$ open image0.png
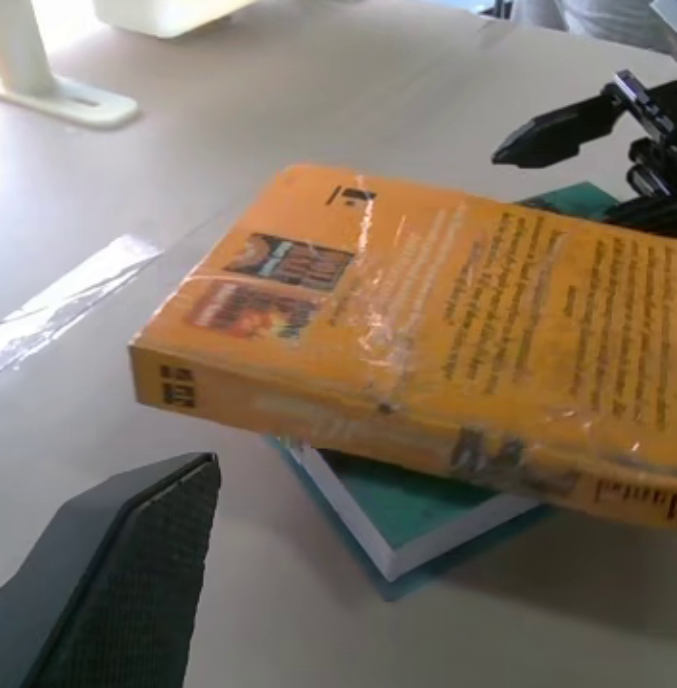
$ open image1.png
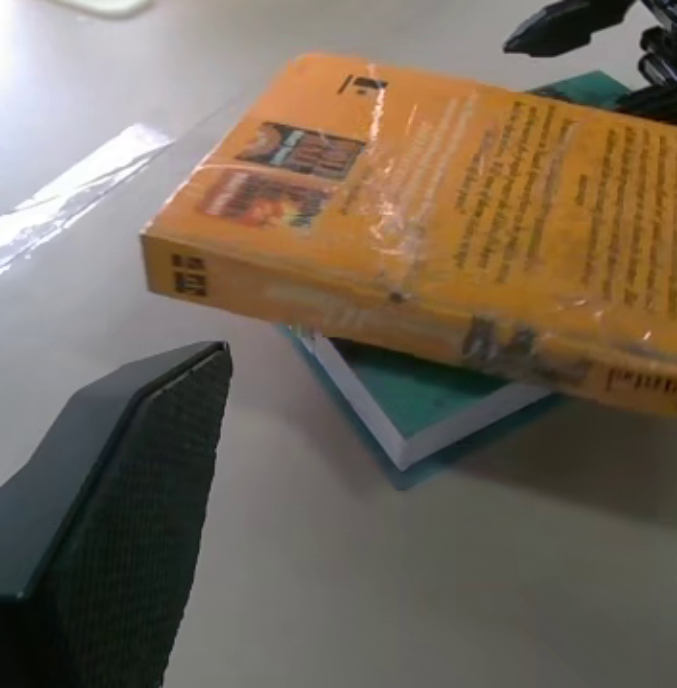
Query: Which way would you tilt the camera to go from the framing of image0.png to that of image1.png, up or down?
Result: down
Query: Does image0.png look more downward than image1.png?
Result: no
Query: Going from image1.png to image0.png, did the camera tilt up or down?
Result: up
